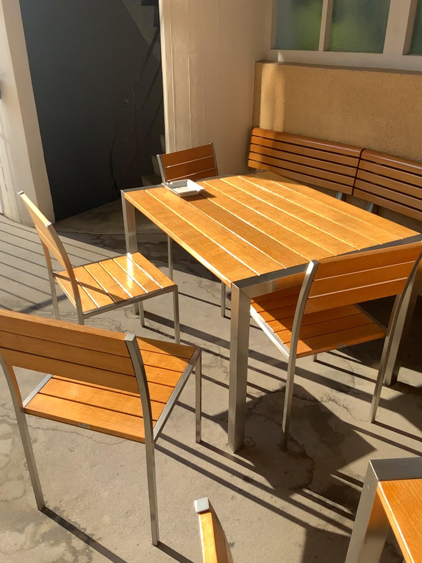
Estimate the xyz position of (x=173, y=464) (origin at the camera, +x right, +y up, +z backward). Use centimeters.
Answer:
(-15, -71, -181)

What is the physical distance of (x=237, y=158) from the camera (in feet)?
12.5

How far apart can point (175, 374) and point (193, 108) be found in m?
2.44

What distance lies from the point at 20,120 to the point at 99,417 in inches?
115

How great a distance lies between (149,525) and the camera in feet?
5.16

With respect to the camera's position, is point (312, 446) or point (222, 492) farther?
point (312, 446)

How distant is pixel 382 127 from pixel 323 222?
125 centimetres

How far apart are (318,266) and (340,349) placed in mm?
1143

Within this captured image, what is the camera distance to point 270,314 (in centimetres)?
196

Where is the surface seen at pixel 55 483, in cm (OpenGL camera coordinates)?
(-57, -74, -171)

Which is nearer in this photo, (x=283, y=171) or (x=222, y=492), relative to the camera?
(x=222, y=492)

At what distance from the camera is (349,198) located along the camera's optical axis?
3.15 m

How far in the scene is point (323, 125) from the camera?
10.7 feet

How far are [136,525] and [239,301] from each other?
88 centimetres

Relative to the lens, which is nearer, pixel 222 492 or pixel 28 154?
pixel 222 492

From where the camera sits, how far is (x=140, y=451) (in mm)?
1867

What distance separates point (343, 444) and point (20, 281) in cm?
225

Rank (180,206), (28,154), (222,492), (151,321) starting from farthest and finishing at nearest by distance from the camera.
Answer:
(28,154)
(151,321)
(180,206)
(222,492)

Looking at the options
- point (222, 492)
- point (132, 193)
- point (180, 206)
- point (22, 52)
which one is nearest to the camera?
point (222, 492)

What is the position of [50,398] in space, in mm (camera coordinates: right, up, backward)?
(-501, -367, -1459)

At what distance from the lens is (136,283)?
211cm

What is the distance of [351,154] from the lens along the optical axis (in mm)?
3078

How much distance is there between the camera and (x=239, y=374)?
2043 mm
